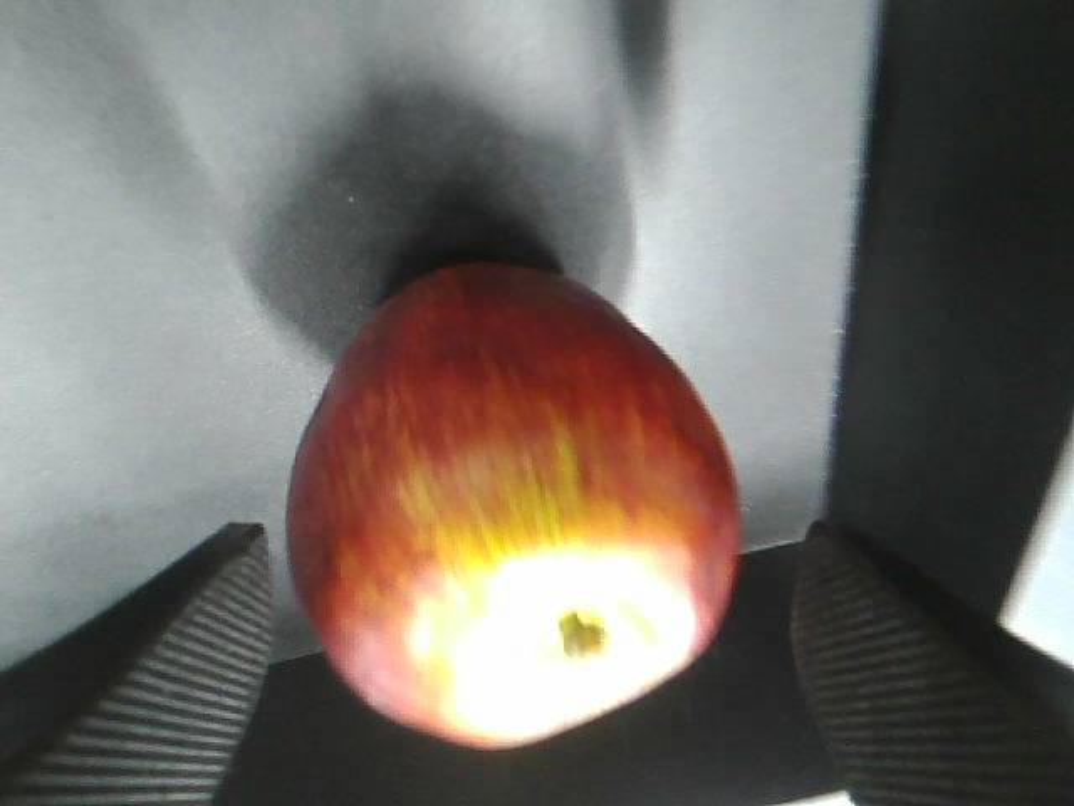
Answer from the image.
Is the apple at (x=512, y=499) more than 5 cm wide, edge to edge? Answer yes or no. yes
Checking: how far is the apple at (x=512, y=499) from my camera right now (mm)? 110 mm
